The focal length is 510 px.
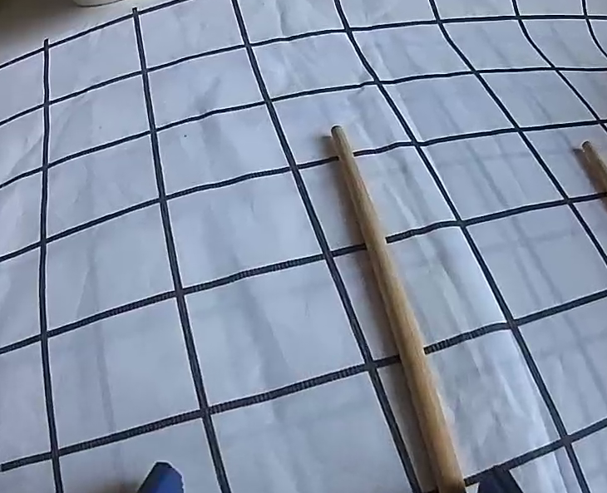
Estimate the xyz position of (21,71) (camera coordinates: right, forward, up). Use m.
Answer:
(-0.138, 0.215, 0.093)

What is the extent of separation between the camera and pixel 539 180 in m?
0.178

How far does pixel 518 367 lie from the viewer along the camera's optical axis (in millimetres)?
136

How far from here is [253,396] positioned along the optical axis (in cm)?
13.3

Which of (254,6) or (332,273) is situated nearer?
(332,273)

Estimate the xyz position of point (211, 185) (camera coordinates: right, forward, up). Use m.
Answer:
(-0.032, 0.177, 0.022)

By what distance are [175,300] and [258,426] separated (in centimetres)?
4.7

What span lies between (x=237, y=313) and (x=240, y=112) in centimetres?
9.0

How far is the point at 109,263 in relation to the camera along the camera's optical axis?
160 mm

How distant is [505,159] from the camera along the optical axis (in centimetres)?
18.4

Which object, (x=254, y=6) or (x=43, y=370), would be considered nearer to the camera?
(x=43, y=370)

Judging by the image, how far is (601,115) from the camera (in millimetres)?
203

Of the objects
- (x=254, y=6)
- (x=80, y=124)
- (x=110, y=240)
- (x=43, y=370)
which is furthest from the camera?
(x=254, y=6)

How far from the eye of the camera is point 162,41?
22.0cm

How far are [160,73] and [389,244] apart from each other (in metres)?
0.130

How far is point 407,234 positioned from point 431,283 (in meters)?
0.019

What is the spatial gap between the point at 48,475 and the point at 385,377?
0.331 feet

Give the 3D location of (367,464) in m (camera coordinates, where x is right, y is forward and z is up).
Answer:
(0.016, 0.122, -0.056)

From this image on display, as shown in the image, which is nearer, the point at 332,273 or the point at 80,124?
the point at 332,273

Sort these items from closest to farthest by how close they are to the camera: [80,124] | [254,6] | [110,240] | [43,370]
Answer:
[43,370], [110,240], [80,124], [254,6]

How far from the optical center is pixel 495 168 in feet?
0.594

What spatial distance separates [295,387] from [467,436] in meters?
0.049

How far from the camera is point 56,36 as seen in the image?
22.2 cm
